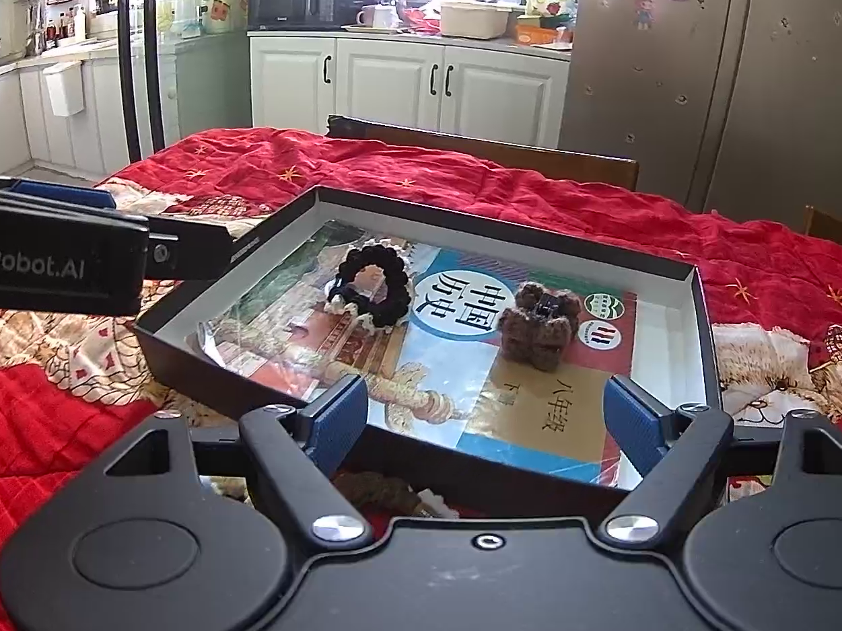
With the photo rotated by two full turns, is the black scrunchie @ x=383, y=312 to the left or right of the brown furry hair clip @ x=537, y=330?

left

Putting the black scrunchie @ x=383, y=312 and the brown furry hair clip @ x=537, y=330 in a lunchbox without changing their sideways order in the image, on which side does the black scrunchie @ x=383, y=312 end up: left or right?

left

